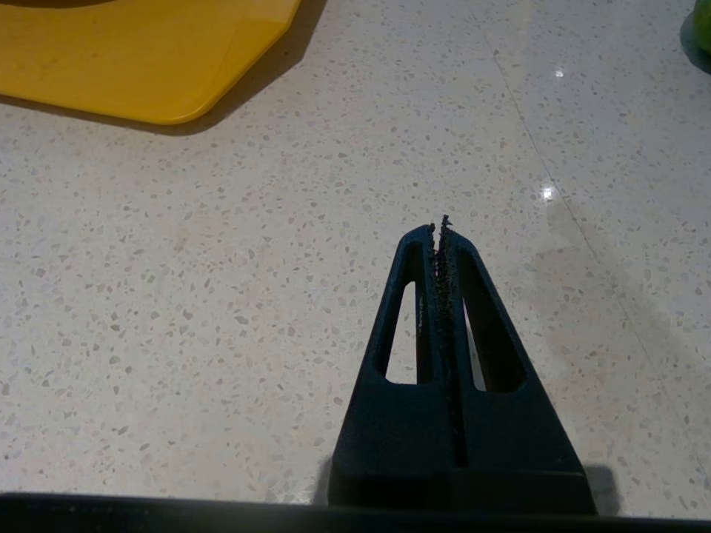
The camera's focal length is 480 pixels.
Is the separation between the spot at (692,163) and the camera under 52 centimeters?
Yes
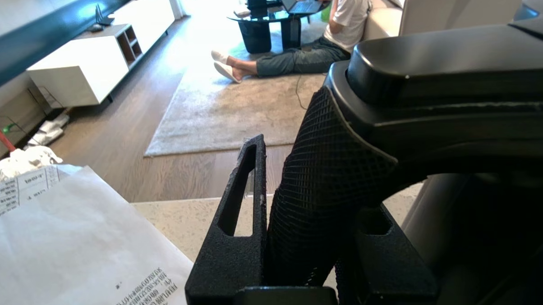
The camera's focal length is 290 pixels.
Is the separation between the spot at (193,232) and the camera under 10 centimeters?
No
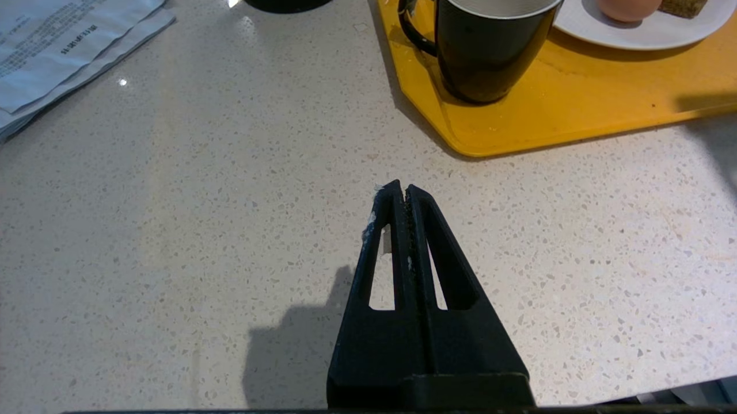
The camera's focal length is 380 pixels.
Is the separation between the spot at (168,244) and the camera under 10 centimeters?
No
